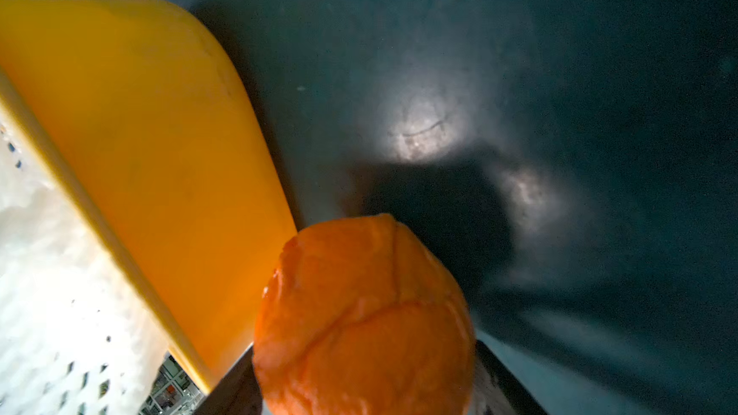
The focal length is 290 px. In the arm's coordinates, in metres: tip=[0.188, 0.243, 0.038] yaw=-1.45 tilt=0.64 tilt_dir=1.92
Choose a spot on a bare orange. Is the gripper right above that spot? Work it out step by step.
Bare orange: pixel (362, 345)
Where the gripper would land: (411, 291)
Error right in the image ≈ 0.005 m, after correcting for the viewing angle (in raw pixels, the point is left of the landing spot)
Error up in the image ≈ 0.028 m, after correcting for the viewing angle (in raw pixels, the point is below the landing spot)
Image right, in the arm's axes = (cos(yaw), sin(yaw)) = (cos(-1.45), sin(-1.45)) = (0.121, -0.993)
Image up, in the arm's axes = (-sin(yaw), cos(yaw)) = (0.993, 0.121)
Move = error right * image right + error up * image up = 0.005 * (0.121, -0.993) + 0.028 * (0.993, 0.121) = (0.028, -0.002) m
Goal = tip + move = (0.188, 0.243) + (0.028, -0.002) = (0.216, 0.241) m
Length of the move = sqrt(0.028^2 + (-0.002)^2) = 0.028 m
Lined up (within 0.02 m)? 0.028 >= 0.02, so no
